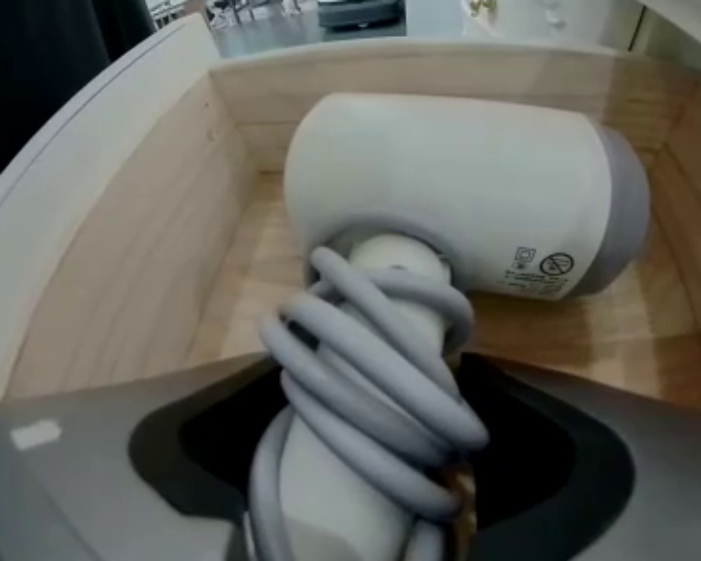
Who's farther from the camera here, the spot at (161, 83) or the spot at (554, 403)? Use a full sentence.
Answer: Comparing the spot at (161, 83) with the spot at (554, 403), the object at greater depth is the spot at (161, 83).
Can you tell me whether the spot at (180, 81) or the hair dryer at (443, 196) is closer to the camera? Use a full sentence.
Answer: Of the spot at (180, 81) and the hair dryer at (443, 196), the one in front from the camera's view is the hair dryer at (443, 196).
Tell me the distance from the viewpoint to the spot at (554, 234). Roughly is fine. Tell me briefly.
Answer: The depth of the spot at (554, 234) is 0.07 m.
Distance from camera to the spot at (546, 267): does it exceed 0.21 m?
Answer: no
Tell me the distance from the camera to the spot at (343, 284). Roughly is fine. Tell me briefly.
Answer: The depth of the spot at (343, 284) is 0.08 m.
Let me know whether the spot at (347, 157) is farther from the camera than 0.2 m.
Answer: no
